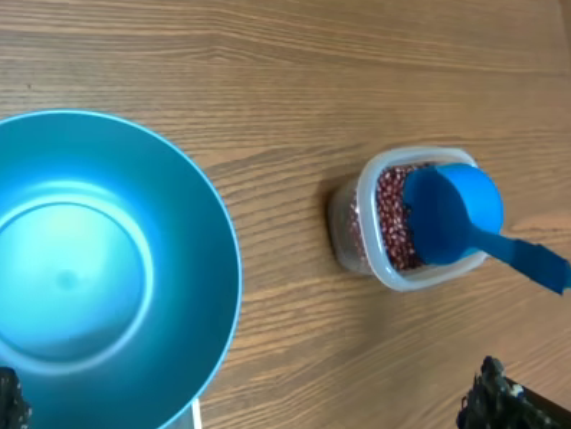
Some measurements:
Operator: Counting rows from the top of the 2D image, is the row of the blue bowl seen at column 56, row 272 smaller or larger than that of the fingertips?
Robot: The row number is smaller for the blue bowl seen at column 56, row 272.
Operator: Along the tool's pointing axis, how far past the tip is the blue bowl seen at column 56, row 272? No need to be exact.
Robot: About 17 cm along the axis.
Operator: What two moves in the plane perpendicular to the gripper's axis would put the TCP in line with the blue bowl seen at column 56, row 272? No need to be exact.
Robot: Aligning the claw with the blue bowl seen at column 56, row 272 in the end effector's frame takes 12 cm left and 8 cm down.
